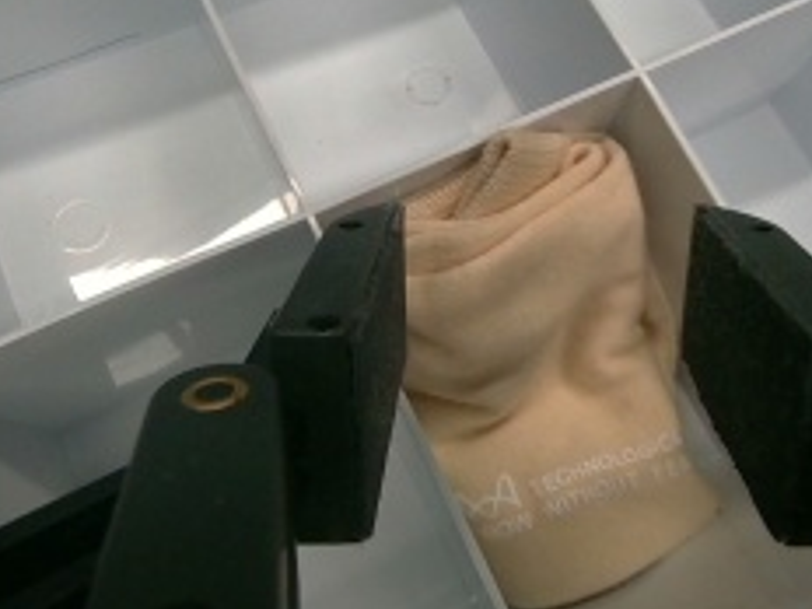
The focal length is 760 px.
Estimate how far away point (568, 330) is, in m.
0.135
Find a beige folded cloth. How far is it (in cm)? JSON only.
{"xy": [540, 397], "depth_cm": 13.9}
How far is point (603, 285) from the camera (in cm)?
13.5
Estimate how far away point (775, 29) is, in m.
0.147
